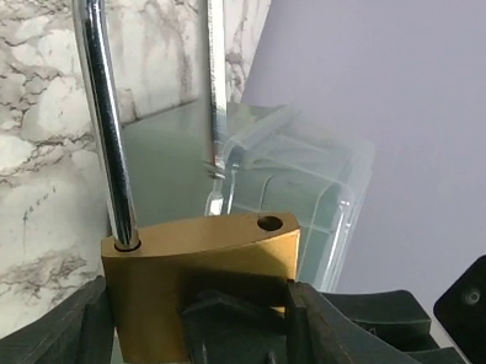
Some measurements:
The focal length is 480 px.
### does the steel shackle located at (x=99, y=60) fall within 5.7 cm of gripper tips
no

### how much left or right till im lined up with the brass padlock located at (x=159, y=266)
(Unit: centimeters)
1.1 cm left

